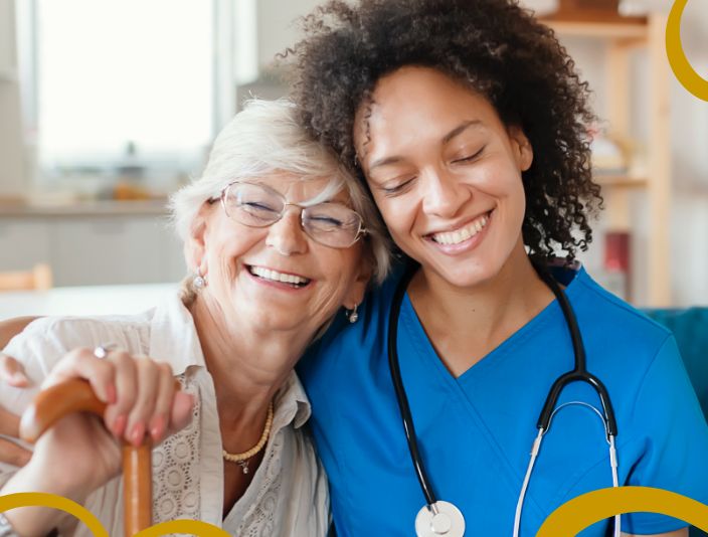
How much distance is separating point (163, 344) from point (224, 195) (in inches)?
9.4

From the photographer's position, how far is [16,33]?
499 cm

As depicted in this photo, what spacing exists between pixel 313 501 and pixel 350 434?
14 cm

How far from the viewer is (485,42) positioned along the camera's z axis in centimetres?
134

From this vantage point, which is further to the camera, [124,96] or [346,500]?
[124,96]

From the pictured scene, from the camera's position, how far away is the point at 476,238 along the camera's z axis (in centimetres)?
132

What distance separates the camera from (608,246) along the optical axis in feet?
16.6

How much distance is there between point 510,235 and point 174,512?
2.04 ft

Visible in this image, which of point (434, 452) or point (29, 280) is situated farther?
point (29, 280)

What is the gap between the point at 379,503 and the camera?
55.4 inches

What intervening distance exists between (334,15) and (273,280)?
1.45ft

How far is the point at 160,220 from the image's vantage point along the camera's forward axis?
4945mm

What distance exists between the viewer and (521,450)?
137 cm

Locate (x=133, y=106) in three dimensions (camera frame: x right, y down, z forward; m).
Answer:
(-1.35, -0.99, 5.64)

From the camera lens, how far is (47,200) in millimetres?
5320

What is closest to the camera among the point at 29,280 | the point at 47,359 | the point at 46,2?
the point at 47,359

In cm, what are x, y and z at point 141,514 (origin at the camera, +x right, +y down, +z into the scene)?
(-20, 24, 88)

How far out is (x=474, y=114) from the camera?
132 cm

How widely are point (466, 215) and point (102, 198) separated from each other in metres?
4.41

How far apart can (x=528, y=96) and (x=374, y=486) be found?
25.4 inches

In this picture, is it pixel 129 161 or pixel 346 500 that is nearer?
pixel 346 500

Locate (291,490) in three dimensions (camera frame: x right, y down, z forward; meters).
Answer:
(-0.10, 0.36, 1.49)

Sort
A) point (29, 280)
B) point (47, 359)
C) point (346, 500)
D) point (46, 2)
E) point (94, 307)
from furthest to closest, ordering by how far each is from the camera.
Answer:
1. point (46, 2)
2. point (29, 280)
3. point (94, 307)
4. point (346, 500)
5. point (47, 359)
